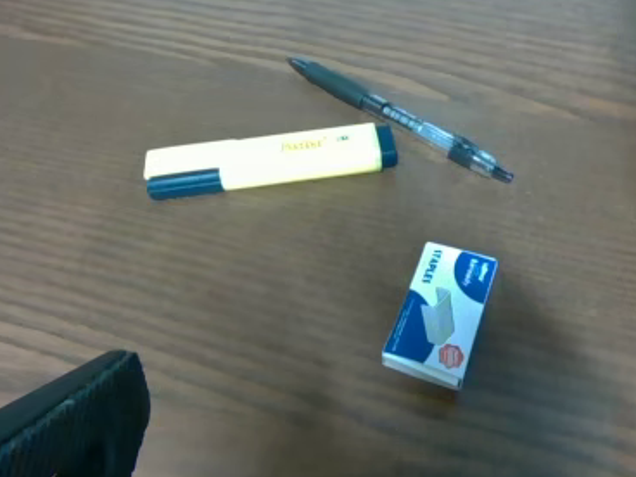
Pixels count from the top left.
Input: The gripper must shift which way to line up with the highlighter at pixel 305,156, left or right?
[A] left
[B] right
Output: [A] left
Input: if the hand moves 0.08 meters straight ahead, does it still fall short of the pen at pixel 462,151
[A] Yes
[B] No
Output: [A] Yes
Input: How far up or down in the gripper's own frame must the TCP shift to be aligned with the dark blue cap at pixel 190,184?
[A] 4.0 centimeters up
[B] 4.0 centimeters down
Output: [B] 4.0 centimeters down
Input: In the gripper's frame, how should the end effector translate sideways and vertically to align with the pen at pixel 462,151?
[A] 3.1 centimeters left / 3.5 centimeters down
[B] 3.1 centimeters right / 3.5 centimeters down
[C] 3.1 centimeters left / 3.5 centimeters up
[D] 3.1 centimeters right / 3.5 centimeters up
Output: [B] 3.1 centimeters right / 3.5 centimeters down
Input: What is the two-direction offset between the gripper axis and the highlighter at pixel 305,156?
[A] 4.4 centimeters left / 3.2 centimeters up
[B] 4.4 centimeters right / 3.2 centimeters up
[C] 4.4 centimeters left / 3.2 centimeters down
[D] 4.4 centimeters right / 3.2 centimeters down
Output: [C] 4.4 centimeters left / 3.2 centimeters down
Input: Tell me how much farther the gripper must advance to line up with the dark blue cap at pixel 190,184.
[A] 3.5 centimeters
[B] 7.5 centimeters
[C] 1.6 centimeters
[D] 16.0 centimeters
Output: [D] 16.0 centimeters
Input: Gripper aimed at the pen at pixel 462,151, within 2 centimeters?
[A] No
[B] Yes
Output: [A] No
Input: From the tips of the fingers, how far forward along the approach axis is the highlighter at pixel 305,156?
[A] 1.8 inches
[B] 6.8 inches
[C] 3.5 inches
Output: [B] 6.8 inches
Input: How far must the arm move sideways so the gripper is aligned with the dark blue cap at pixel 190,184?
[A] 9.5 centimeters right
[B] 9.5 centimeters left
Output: [B] 9.5 centimeters left
